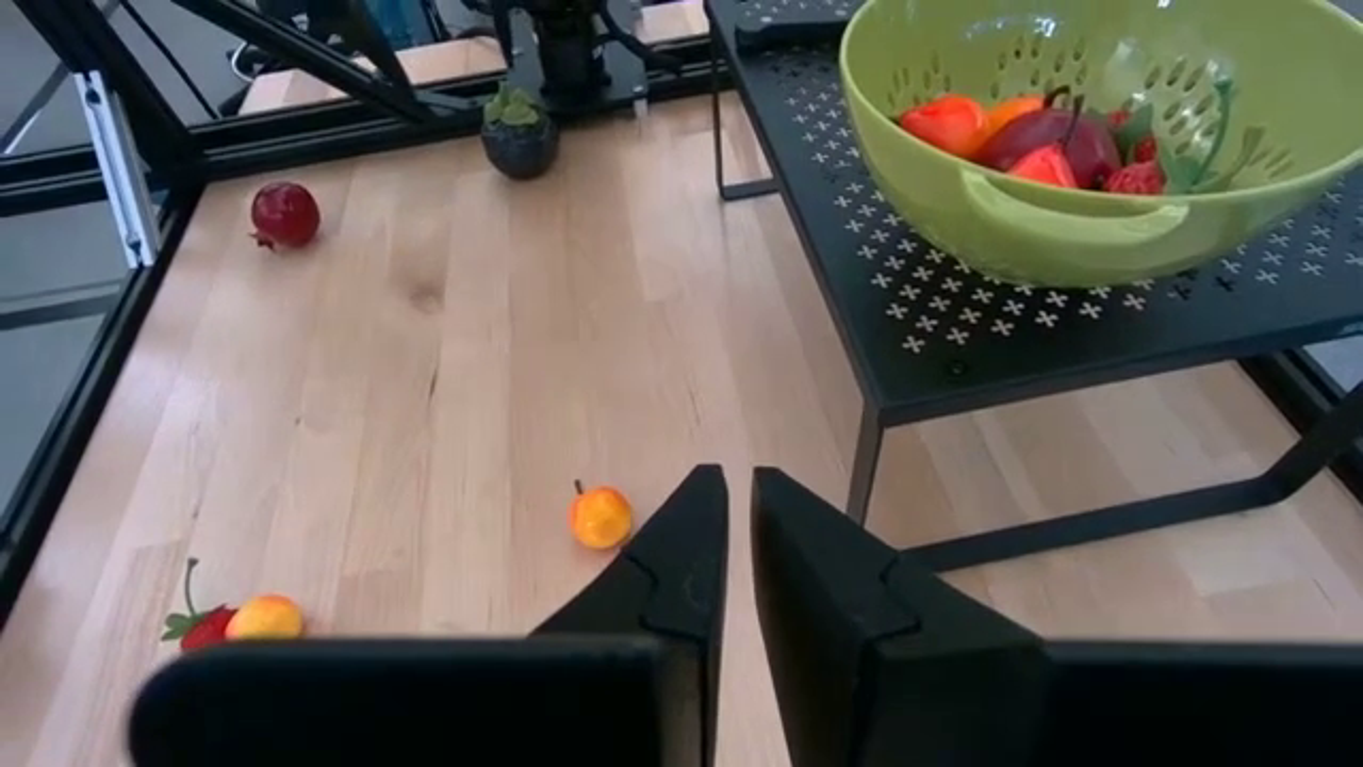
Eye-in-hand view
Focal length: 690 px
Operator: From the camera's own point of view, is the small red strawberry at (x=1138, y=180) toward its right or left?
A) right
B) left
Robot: A) right
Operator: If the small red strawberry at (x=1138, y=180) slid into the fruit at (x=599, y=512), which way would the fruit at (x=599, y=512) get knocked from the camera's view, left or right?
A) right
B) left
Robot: B) left
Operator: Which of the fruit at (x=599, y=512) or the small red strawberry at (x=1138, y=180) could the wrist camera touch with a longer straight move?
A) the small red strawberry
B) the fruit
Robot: B) the fruit
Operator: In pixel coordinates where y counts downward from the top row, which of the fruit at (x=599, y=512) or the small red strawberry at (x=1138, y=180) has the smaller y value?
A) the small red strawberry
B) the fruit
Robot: A) the small red strawberry
